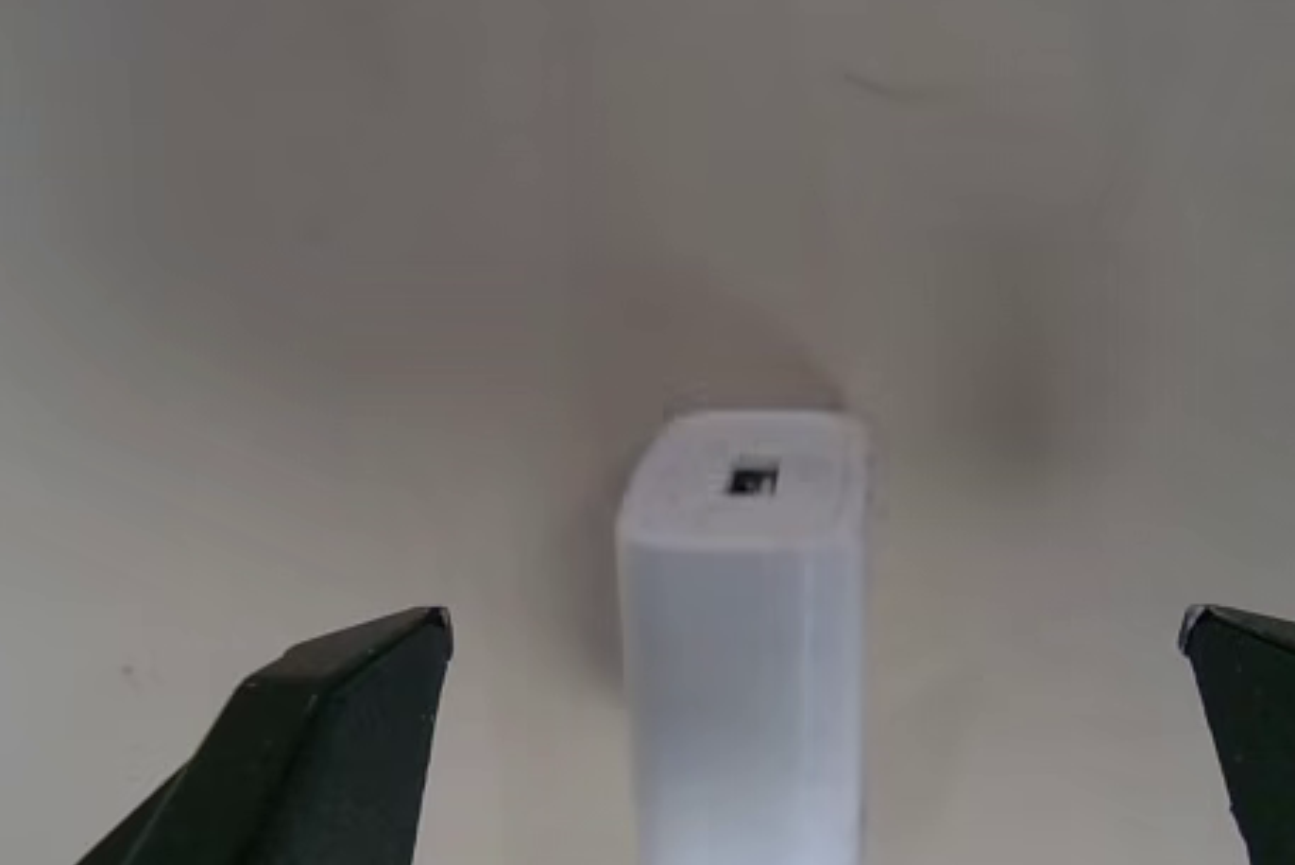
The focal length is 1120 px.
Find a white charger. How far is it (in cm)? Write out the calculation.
Location: (746, 679)
Edge pixels: (624, 683), (862, 687)
Size in pixels = √((862 - 624)² + (687 - 683)²) = 238 px
True size ≈ 2.4 cm
Distance = focal length · true size / size in pixels = 1120 · 2.4 / 238 = 11.3 cm
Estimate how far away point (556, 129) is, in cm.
12.1
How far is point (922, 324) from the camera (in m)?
0.12
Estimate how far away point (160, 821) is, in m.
0.07
